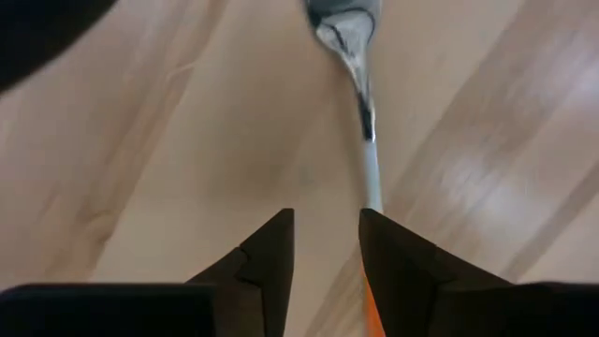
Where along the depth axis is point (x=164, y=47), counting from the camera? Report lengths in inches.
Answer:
3.9 inches
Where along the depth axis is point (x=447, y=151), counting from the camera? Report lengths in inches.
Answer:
5.5 inches
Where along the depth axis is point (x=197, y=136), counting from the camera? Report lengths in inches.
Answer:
4.4 inches
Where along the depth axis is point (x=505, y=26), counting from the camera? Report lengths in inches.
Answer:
4.9 inches
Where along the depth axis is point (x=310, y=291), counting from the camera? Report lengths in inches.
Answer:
5.9 inches
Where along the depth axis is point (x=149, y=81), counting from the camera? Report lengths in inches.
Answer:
4.0 inches
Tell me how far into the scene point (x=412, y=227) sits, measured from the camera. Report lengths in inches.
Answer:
6.0 inches
